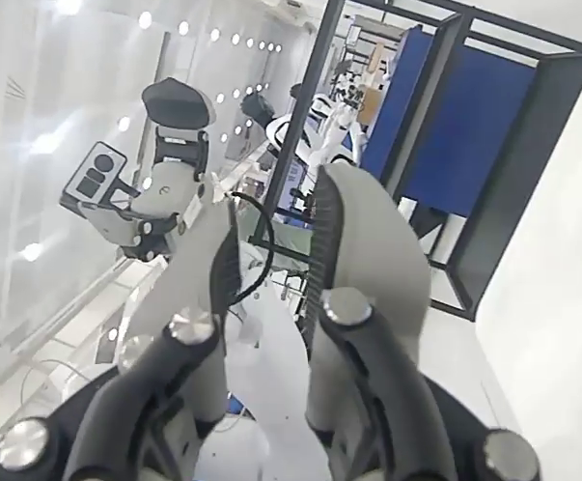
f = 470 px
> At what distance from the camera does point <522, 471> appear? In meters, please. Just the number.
0.072
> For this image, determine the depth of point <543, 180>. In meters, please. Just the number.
0.706
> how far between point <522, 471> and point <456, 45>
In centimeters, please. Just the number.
139.4
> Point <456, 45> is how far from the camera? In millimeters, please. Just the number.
1269
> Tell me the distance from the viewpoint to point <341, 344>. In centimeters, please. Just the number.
8.6
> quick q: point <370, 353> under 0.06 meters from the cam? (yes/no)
No
